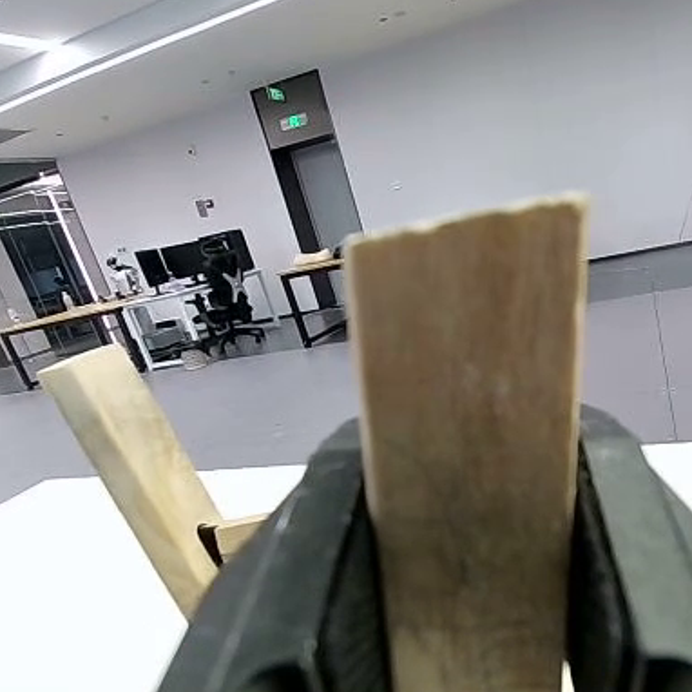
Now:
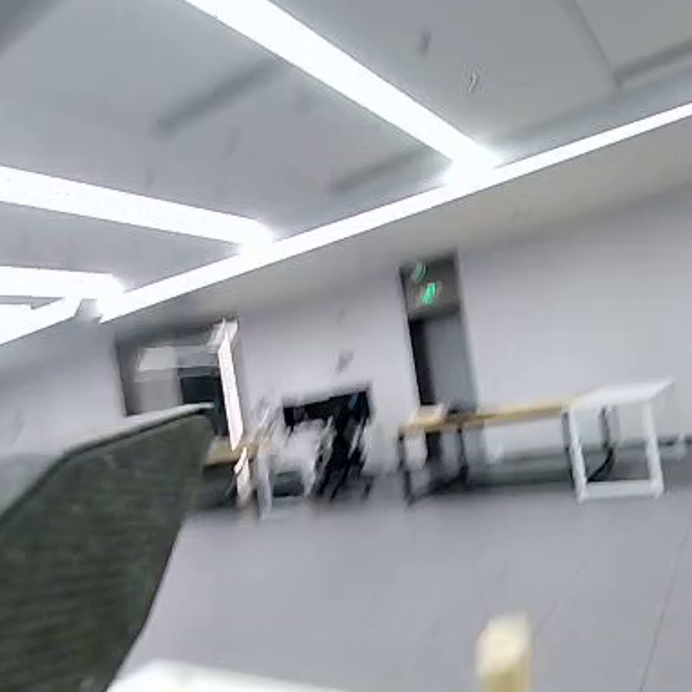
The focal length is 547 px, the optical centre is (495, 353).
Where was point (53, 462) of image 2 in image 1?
on the gripper
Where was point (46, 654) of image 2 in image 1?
on the gripper
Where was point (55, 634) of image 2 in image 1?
on the gripper
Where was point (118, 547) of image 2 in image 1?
on the gripper
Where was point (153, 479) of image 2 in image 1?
on the gripper
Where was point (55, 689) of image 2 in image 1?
on the gripper
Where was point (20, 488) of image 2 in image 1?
on the gripper
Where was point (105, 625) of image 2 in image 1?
on the gripper
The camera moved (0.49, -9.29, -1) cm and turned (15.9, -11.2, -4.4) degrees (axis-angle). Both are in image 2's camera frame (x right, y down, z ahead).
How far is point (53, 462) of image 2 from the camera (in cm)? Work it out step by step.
Match in image 1: it moves with the camera, so can't triangulate
Estimated depth ≈ 5.8 cm
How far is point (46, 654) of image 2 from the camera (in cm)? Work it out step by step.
Match in image 1: it moves with the camera, so can't triangulate
Estimated depth ≈ 5.4 cm
